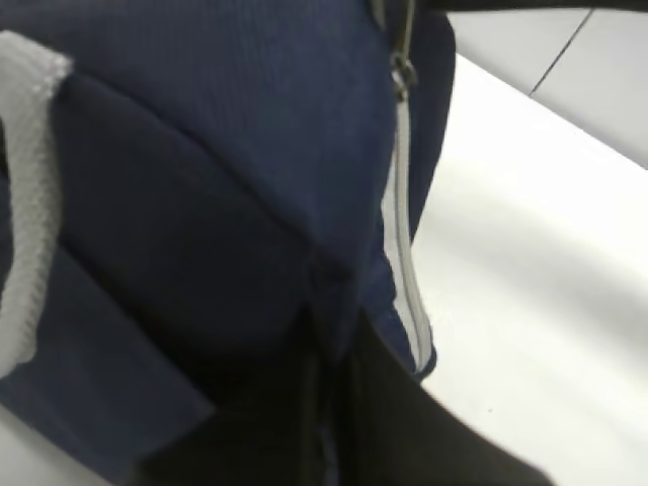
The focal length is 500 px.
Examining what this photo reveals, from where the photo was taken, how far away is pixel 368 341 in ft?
0.320

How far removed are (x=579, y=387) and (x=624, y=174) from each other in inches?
11.56

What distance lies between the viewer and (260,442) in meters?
0.063

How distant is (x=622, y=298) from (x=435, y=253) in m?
0.167

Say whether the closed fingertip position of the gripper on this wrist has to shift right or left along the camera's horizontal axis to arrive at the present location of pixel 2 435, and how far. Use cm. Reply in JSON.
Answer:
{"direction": "left", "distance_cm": 16.4}

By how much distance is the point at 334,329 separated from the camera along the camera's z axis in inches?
4.05

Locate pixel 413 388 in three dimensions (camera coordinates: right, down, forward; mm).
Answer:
(15, 27, 82)

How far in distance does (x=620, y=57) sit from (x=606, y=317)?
33.2 centimetres

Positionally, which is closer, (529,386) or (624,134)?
(529,386)

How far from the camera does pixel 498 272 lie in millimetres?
416

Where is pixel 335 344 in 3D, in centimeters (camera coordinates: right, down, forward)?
(0.2, 2.4, 10.3)

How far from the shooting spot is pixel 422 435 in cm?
6.7

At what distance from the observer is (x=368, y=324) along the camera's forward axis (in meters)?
0.105

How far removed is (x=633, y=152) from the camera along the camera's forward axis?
61.3 centimetres

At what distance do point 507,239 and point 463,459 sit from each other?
1.345 ft

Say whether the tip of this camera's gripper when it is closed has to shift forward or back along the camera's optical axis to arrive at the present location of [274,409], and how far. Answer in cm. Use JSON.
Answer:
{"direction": "back", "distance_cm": 4.7}

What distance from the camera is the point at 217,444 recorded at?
62 millimetres

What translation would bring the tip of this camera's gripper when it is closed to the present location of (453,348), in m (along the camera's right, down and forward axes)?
(0.090, 0.052, 0.238)

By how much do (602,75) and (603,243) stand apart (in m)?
0.241

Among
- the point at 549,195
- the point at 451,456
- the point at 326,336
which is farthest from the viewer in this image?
the point at 549,195

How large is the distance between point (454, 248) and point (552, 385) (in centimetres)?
12.6

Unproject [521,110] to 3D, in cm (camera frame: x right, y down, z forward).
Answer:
(23.3, -13.6, 59.2)

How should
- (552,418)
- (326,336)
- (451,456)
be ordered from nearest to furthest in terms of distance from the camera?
1. (451,456)
2. (326,336)
3. (552,418)

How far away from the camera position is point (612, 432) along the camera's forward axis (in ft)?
1.132

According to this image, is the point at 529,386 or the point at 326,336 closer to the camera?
the point at 326,336

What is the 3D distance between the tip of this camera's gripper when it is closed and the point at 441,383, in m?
0.242
